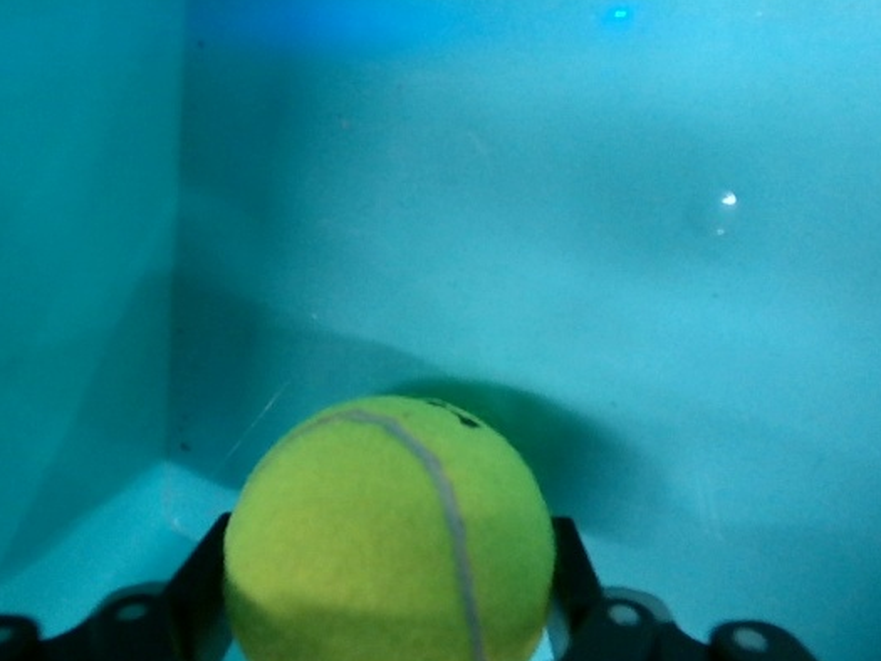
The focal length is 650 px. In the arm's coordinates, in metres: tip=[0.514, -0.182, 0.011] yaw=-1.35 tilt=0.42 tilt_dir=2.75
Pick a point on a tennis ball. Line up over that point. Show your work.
Tennis ball: at (388, 547)
Going straight down, the gripper lands at: (411, 515)
Offset right in the image ≈ 0.011 m (as if seen from straight overhead; perspective puts the point's pixel left of the landing spot)
Offset up in the image ≈ 0.040 m (as if seen from straight overhead; perspective puts the point's pixel below the landing spot)
Image right, in the arm's axes = (cos(yaw), sin(yaw)) = (cos(-1.35), sin(-1.35)) = (0.219, -0.976)
Image up, in the arm's axes = (-sin(yaw), cos(yaw)) = (0.976, 0.219)
Move = offset right * image right + offset up * image up = 0.011 * (0.219, -0.976) + 0.040 * (0.976, 0.219) = (0.041, -0.002) m
New position = tip + move = (0.514, -0.182) + (0.041, -0.002) = (0.555, -0.184) m
Distance to move = sqrt(0.041^2 + (-0.002)^2) = 0.041 m
Lined up before moving (within 0.02 m)? 0.041 >= 0.02, so no
